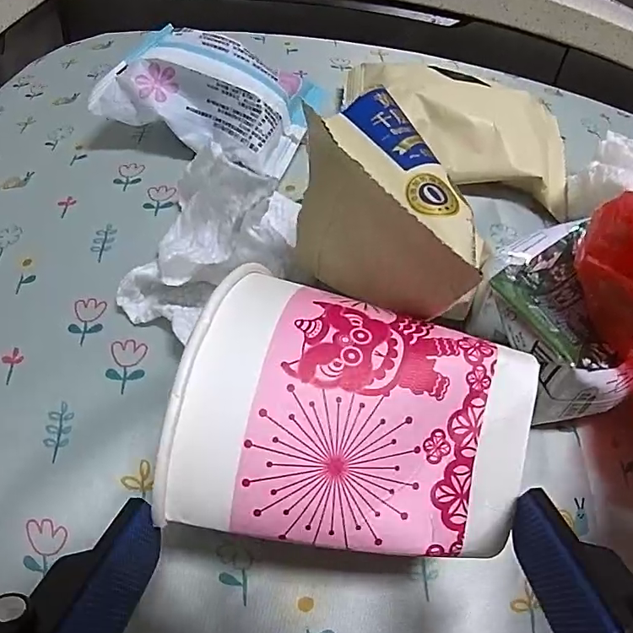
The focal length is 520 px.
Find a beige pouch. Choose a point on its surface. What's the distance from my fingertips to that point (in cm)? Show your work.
Where the fingertips would meet: at (330, 491), depth ~ 13.1 cm
Beige pouch: at (382, 225), depth ~ 13.3 cm
Forward = object depth - fingertip depth = 13.3 - 13.1 = 0.2 cm
Right of the fingertips ~ 1.4 cm
Down from the fingertips ~ -6.9 cm
Straight-line distance = sqrt(forward**2 + right**2 + down**2) = sqrt(0.2**2 + 1.4**2 + (-6.9)**2) = 7.0 cm
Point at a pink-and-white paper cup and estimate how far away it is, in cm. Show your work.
Position in the image: (321, 419)
Opposite edges: (326, 546), (366, 305)
Apparent size = sqrt((366 - 326)**2 + (546 - 305)**2) = 244 px
Physical size ~ 5.9 cm
Depth = focal length * physical size / apparent size = 520 * 5.9 / 244 = 12.6 cm
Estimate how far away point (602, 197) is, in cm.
22.0
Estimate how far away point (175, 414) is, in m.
0.109
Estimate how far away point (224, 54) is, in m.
0.231
